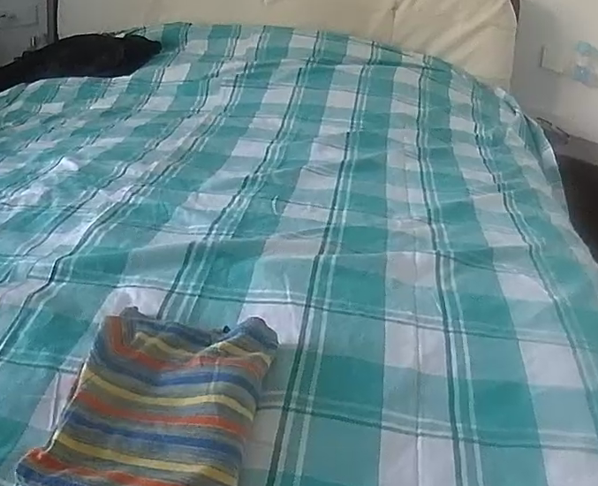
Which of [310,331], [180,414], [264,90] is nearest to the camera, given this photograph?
[180,414]

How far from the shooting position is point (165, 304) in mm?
633

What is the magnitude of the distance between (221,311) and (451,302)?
11.65 inches

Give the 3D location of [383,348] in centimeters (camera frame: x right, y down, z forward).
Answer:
(9.5, 11.5, 59.0)

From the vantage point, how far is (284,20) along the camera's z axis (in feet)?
5.479

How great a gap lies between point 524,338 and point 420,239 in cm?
26.1

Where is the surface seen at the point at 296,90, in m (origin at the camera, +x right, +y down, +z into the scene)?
(0.000, -0.430, 1.481)

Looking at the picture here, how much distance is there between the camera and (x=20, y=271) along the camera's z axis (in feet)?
2.179

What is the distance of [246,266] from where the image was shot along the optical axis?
0.708m

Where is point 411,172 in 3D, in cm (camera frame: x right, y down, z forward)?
(24.0, -15.6, 114.6)

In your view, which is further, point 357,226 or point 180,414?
point 357,226

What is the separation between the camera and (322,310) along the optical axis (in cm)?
63.9

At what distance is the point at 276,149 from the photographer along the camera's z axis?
1.200 meters

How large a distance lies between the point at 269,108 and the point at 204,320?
3.032 ft

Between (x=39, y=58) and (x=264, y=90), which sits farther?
(x=39, y=58)

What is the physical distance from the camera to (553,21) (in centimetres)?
169.9

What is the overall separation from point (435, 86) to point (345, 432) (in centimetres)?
131.0

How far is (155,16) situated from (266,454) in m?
1.680

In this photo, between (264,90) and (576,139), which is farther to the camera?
(576,139)

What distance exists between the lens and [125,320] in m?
0.561

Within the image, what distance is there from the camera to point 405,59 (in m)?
1.603

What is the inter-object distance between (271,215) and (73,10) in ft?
4.850

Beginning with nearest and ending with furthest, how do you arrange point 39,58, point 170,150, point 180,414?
1. point 180,414
2. point 170,150
3. point 39,58
